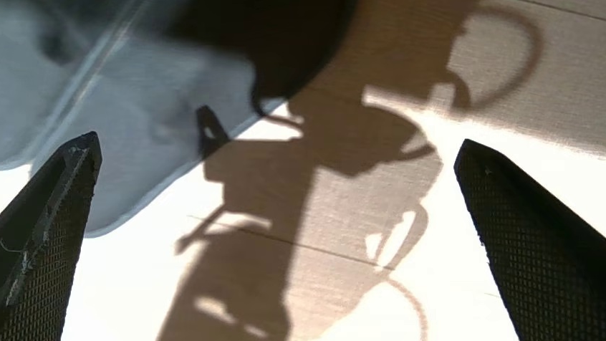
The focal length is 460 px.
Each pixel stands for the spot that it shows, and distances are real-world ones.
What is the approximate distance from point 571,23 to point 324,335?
0.28 meters

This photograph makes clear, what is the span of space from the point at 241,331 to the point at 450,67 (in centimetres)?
26.0

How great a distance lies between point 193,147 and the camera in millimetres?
314

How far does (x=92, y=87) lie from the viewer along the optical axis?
0.969ft

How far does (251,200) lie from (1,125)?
18.8 cm

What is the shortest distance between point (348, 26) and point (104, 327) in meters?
0.32

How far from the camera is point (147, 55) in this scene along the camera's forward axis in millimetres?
285

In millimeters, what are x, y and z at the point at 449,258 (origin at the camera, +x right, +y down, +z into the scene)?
(106, 65, 356)

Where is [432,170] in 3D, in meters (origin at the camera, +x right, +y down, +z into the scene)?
(0.088, 0.000, 0.332)

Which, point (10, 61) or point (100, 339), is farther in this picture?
point (100, 339)

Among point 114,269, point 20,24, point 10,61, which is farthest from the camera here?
point 114,269

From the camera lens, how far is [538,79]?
30.9 cm

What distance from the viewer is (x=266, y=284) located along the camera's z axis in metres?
0.37

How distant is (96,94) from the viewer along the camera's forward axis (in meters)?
0.30

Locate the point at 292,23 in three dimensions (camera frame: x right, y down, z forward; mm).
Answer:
(-7, -89, 279)

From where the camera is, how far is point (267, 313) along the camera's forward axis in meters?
0.38

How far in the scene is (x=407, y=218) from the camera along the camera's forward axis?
345 millimetres

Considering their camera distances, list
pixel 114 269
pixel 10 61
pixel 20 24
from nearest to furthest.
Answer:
1. pixel 20 24
2. pixel 10 61
3. pixel 114 269

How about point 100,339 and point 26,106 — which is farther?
point 100,339

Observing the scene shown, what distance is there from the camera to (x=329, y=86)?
310mm

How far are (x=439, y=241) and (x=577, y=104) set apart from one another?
126 mm

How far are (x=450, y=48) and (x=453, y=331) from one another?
0.22m
